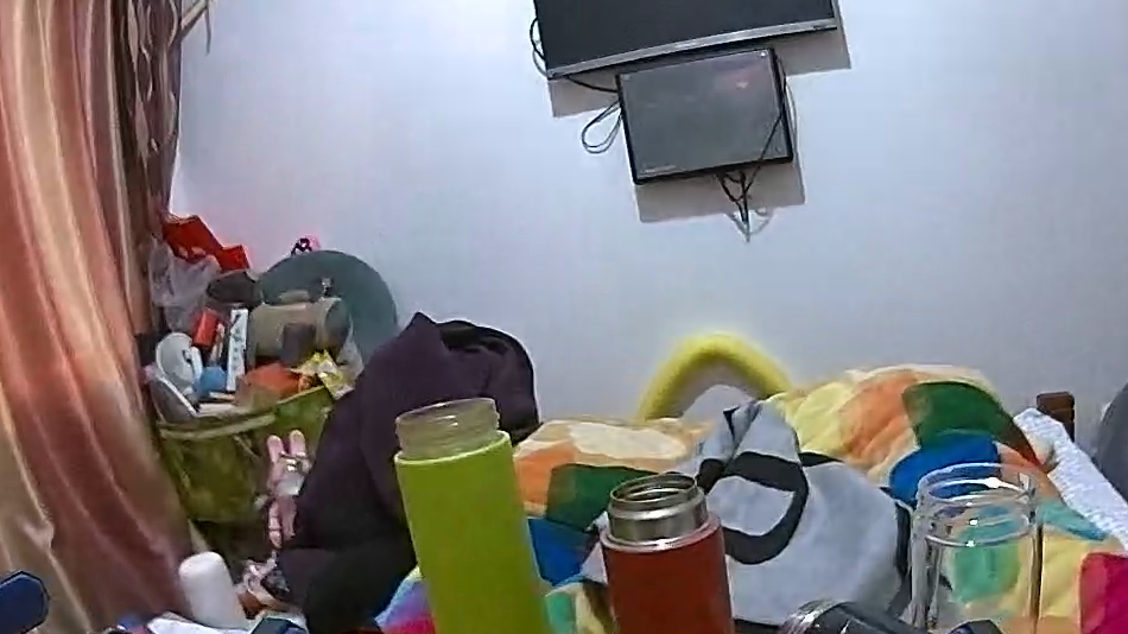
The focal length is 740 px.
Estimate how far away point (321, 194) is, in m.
2.00
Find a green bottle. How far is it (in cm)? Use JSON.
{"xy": [456, 452], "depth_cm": 35.1}
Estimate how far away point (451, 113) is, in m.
1.85
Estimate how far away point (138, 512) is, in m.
1.67
